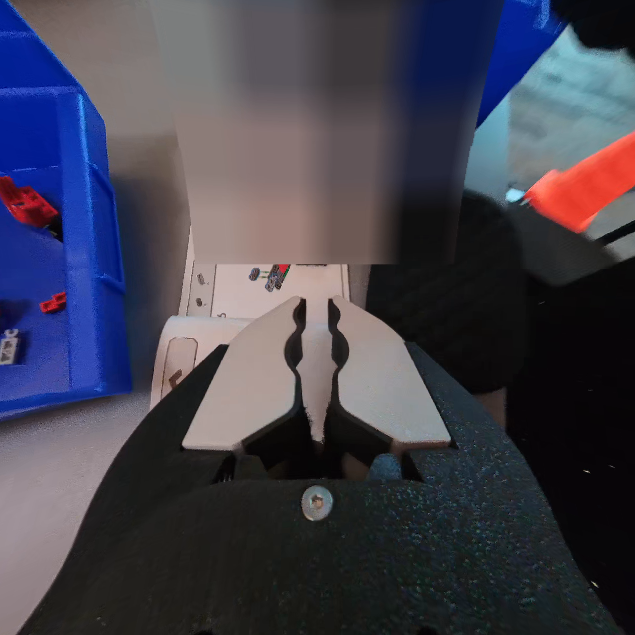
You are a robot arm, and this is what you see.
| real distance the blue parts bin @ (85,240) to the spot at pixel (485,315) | 26.4 centimeters |
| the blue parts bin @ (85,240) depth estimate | 14.5 centimeters |
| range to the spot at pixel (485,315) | 20.3 centimeters |
